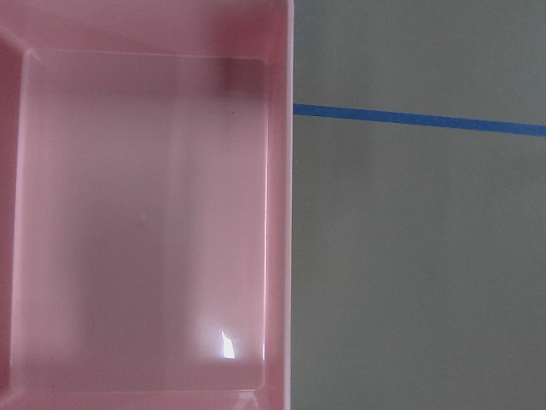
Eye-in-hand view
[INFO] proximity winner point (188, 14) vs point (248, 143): point (188, 14)
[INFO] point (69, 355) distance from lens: 14 inches
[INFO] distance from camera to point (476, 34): 15 inches
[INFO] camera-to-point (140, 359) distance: 14 inches
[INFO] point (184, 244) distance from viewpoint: 14 inches
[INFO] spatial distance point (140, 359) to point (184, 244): 4 inches
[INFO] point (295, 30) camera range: 15 inches
